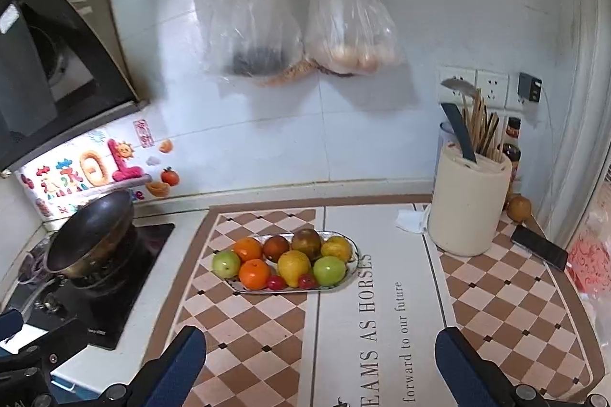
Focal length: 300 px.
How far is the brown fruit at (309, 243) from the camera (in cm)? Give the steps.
True size ≈ 5.7 cm
Endpoints: (294, 234), (319, 249)
Size in the image = sqrt((319 - 294)^2 + (249 - 234)^2) = 29 px
Depth = focal length * true size / size in the image = 300 * 5.7 / 29 = 59.0 cm
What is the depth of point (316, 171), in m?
0.728
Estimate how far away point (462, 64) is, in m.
0.500
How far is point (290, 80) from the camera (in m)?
0.529
